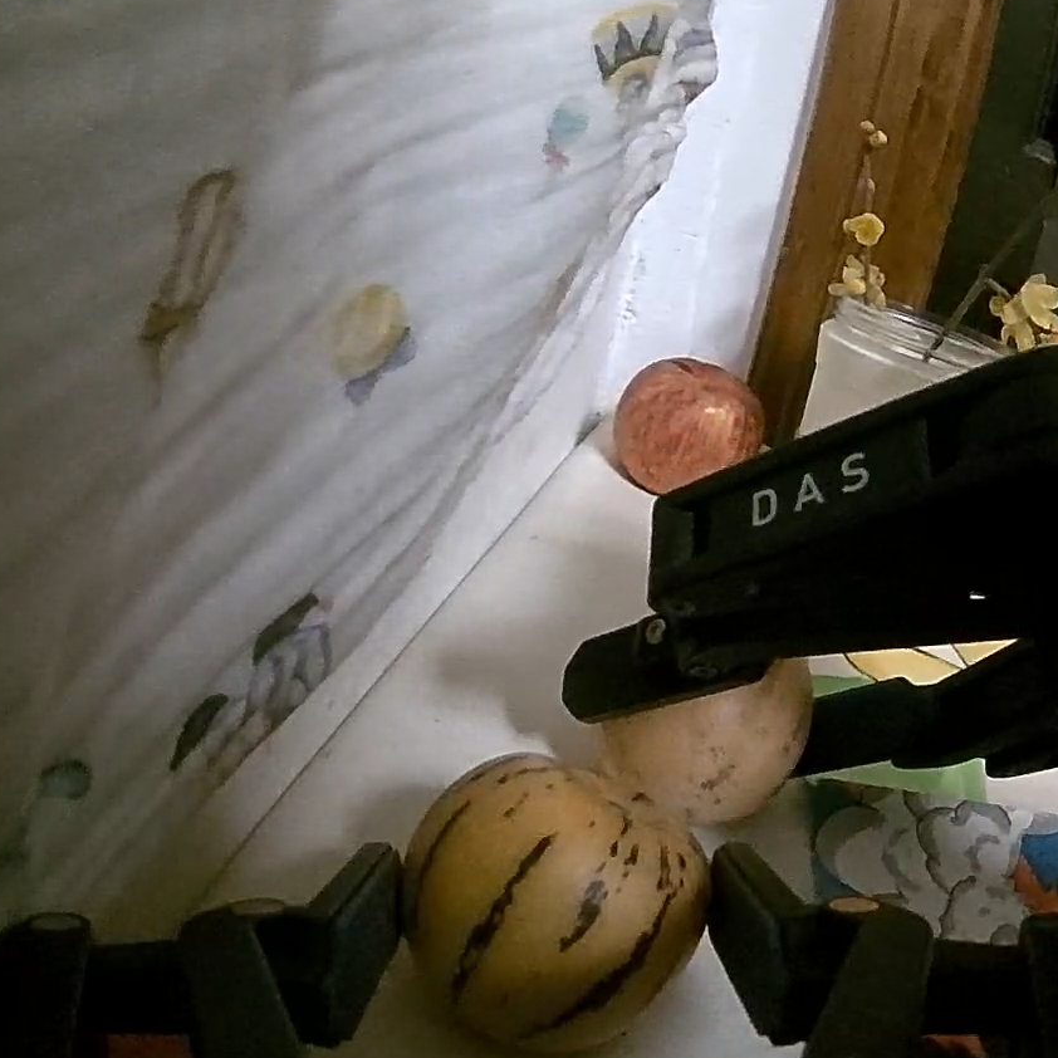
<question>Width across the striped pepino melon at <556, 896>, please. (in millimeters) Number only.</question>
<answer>44</answer>
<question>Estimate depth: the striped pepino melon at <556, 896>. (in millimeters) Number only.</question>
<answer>126</answer>
